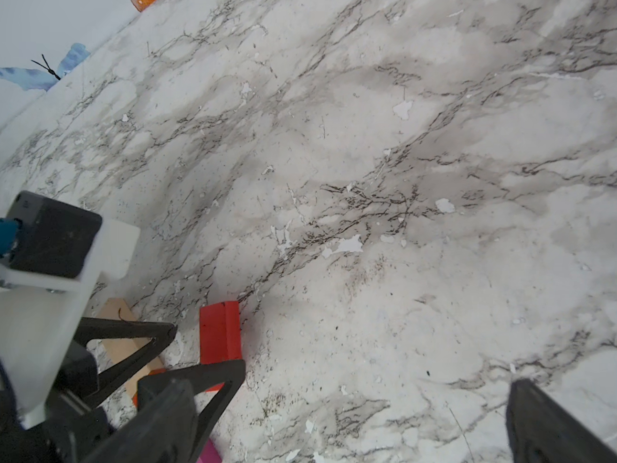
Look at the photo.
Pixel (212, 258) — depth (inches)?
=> Somewhere near 11.9 inches.
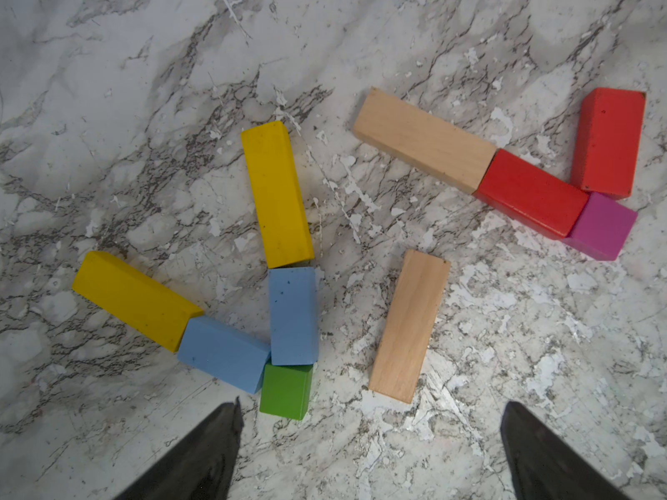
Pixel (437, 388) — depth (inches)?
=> Somewhere near 7.2 inches.
